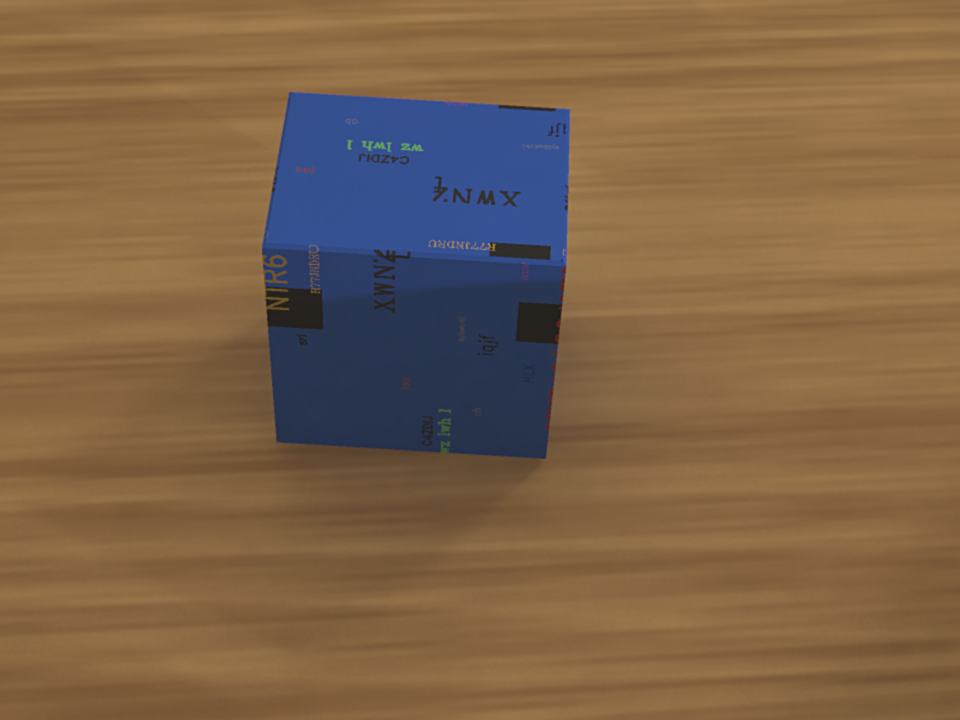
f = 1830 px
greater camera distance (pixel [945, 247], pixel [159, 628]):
pixel [945, 247]
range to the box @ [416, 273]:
38 centimetres
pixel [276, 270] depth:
38 centimetres
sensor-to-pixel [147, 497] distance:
42 centimetres
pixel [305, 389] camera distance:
41 centimetres
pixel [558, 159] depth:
40 centimetres
